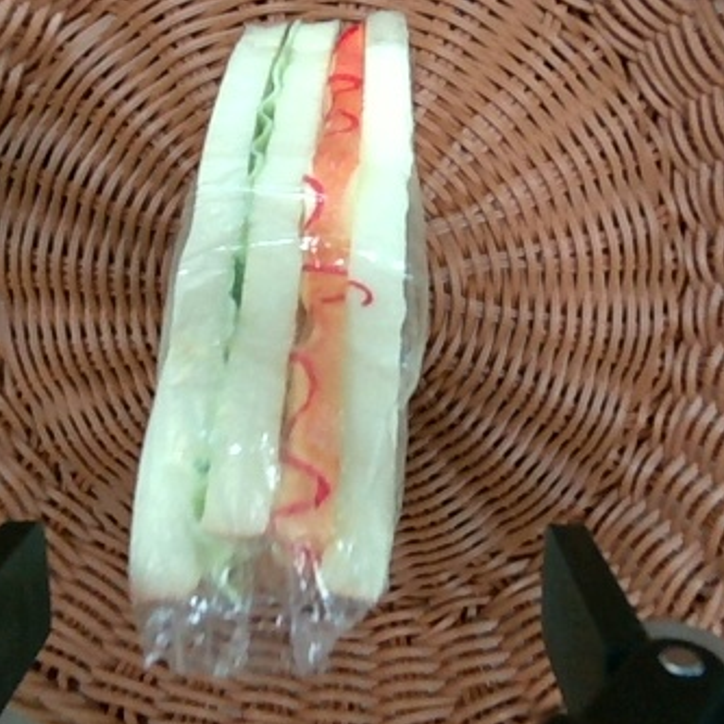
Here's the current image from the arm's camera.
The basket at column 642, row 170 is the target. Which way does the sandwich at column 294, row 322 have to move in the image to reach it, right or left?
right

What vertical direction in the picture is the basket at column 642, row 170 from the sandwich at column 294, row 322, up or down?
up

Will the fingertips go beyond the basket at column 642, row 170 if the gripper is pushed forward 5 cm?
no

